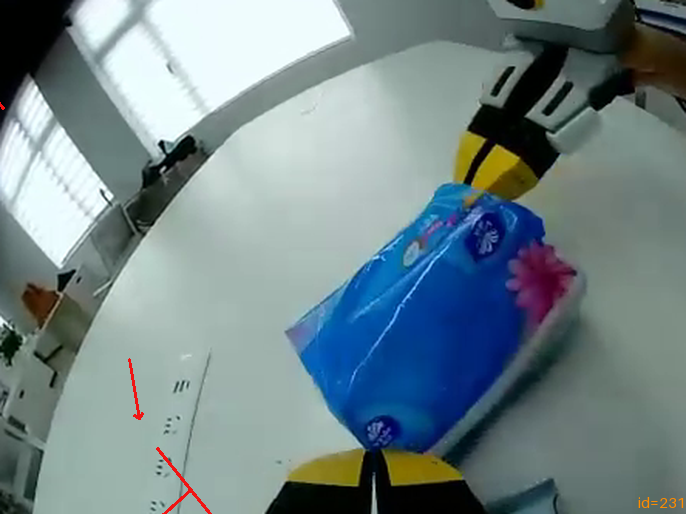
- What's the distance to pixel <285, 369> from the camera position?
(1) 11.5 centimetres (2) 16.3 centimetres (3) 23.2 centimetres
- 3
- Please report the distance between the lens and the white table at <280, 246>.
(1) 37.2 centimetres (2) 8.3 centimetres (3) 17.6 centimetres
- 1
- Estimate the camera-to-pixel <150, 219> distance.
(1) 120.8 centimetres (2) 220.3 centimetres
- 2
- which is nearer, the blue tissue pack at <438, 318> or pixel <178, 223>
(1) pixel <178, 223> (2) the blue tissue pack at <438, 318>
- 2
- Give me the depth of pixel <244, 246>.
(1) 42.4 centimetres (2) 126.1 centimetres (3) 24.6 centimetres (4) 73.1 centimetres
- 1
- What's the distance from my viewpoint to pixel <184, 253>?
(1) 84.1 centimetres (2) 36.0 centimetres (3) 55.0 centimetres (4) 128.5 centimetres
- 3
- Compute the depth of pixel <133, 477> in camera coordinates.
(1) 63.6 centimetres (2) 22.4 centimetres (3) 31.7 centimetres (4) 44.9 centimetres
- 2
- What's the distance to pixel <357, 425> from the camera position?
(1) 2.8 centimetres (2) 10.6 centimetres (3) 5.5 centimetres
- 2
